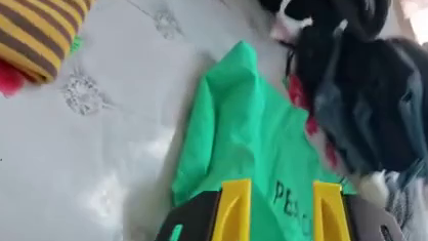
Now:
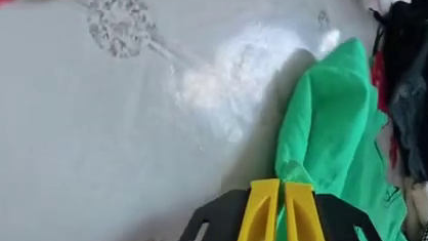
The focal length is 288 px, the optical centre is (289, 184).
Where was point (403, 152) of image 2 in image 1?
[341, 152]
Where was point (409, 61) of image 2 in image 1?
[321, 73]
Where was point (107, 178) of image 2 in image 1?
[92, 190]
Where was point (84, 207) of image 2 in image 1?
[80, 208]
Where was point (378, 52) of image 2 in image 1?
[291, 73]
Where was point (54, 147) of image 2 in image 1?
[58, 172]
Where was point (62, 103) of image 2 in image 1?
[59, 146]
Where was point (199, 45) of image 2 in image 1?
[135, 100]
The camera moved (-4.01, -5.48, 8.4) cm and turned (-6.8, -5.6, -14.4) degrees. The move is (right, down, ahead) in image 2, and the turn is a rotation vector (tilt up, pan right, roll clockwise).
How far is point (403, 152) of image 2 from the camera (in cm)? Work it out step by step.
Same point in image 1: (341, 152)
Lens distortion: too large to triangulate
Depth ≈ 79.9 cm
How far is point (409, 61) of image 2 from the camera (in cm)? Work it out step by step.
Same point in image 1: (321, 73)
Lens distortion: too large to triangulate
Depth ≈ 58.4 cm
